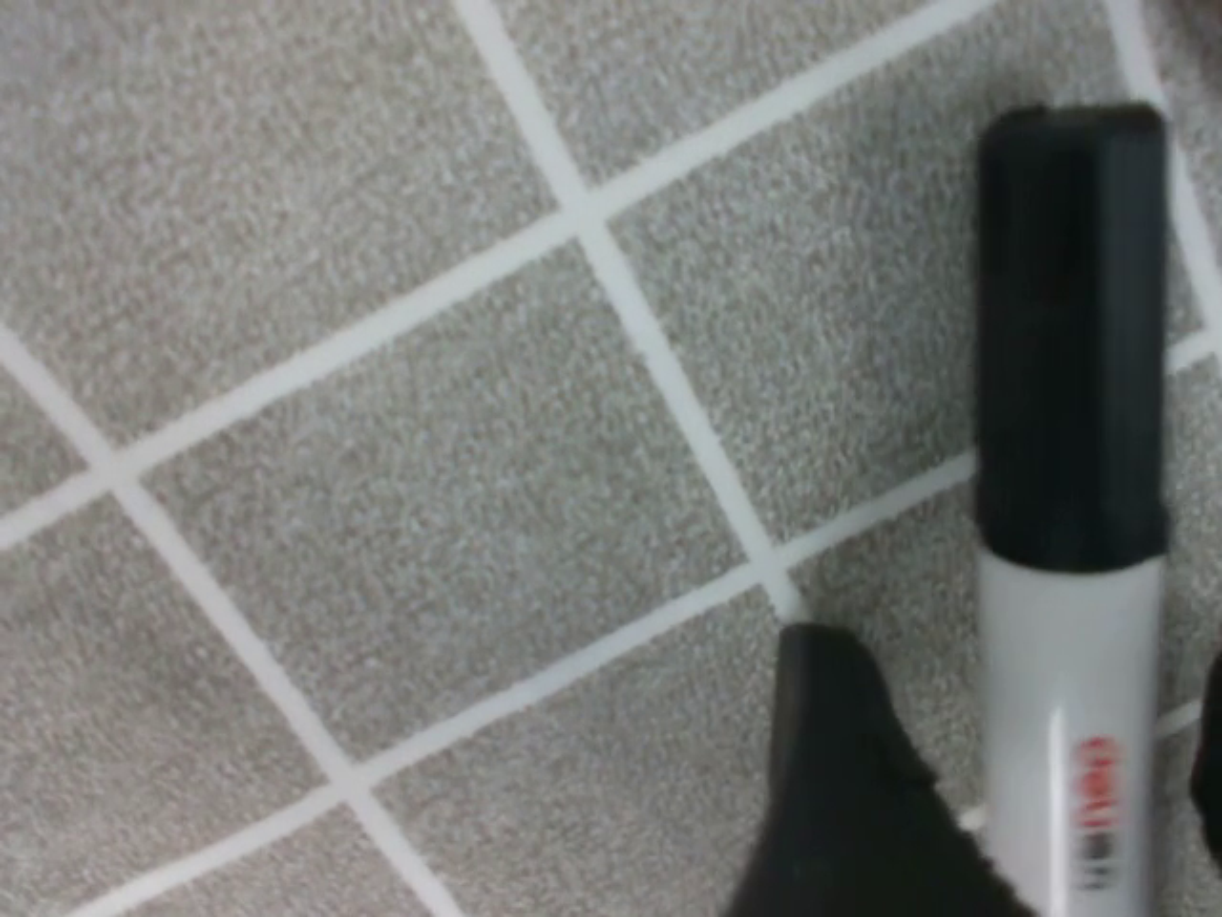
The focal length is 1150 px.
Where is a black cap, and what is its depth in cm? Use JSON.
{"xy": [1072, 218], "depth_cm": 9.5}
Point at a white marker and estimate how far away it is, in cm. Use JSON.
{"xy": [1072, 258], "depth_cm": 9.6}
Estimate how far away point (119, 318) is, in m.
0.10
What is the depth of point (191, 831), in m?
0.12
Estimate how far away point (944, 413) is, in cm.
11.1
